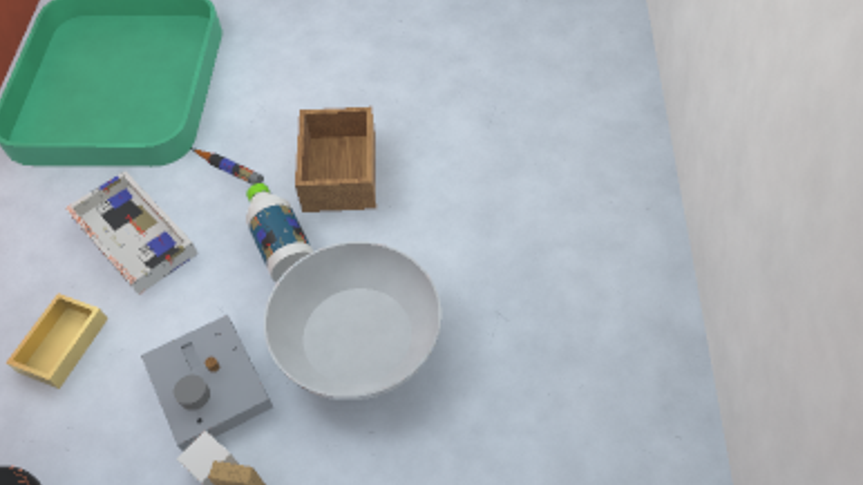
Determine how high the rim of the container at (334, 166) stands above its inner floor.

about 4.9 centimeters

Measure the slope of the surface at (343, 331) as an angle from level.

about 0°

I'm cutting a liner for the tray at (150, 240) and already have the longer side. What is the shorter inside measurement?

about 7.7 centimeters

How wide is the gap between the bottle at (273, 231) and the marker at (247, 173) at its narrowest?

about 3.0 centimeters

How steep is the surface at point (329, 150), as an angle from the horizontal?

about 0°

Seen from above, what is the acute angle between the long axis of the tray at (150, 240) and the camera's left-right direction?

about 47°

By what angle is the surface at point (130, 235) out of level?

about 0°

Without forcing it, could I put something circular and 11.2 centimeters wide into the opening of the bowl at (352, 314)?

yes

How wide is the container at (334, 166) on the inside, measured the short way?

about 8.3 centimeters

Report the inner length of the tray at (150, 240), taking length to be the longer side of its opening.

about 14.7 centimeters

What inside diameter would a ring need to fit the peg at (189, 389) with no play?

about 3.5 centimeters

